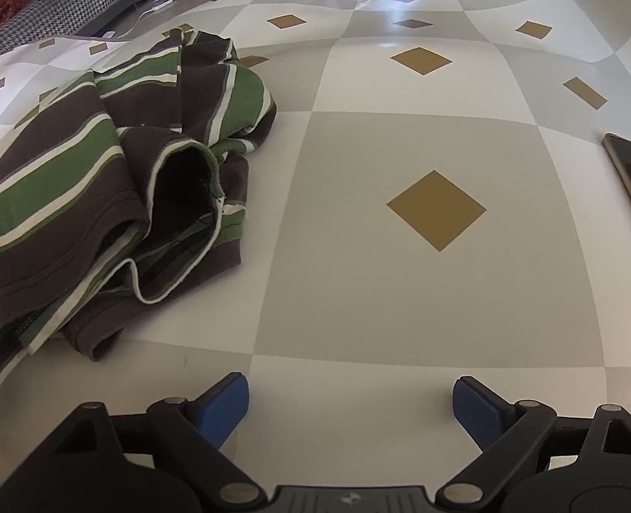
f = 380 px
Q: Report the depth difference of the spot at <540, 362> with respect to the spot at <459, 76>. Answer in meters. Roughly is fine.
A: -0.14
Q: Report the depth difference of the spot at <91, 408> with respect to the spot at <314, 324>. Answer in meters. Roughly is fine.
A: -0.10
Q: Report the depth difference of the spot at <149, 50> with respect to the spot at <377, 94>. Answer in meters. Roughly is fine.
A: -0.05
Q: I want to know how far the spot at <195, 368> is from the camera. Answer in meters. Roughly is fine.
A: 0.17
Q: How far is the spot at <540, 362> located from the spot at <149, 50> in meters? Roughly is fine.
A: 0.32
